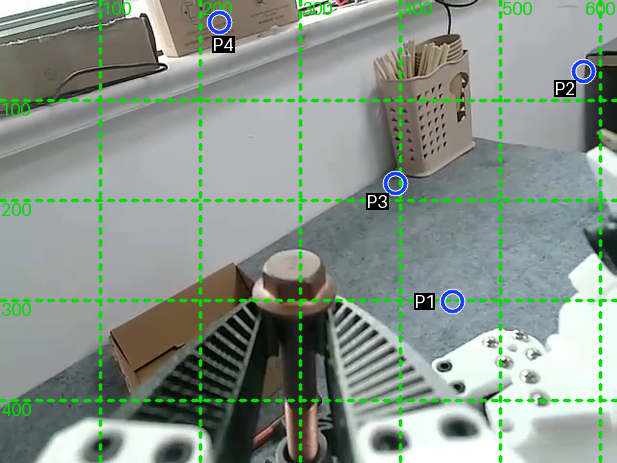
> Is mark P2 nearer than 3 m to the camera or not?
yes
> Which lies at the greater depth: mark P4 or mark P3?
mark P3
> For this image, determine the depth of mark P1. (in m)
0.45
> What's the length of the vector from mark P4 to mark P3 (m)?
0.36
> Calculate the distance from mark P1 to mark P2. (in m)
0.90
